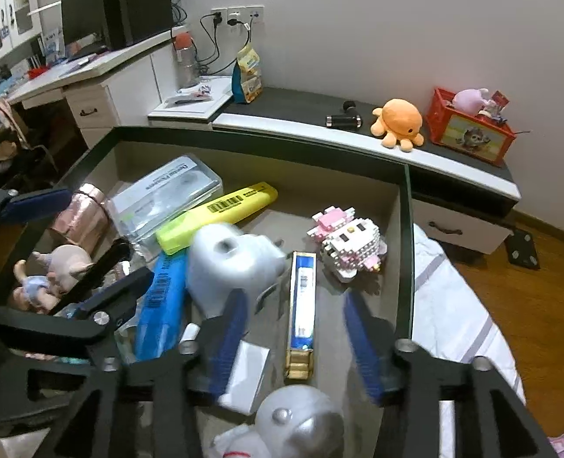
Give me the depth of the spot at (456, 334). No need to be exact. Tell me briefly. 15 centimetres, roughly.
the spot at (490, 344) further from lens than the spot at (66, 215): No.
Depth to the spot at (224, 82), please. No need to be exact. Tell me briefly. 102 centimetres from the camera.
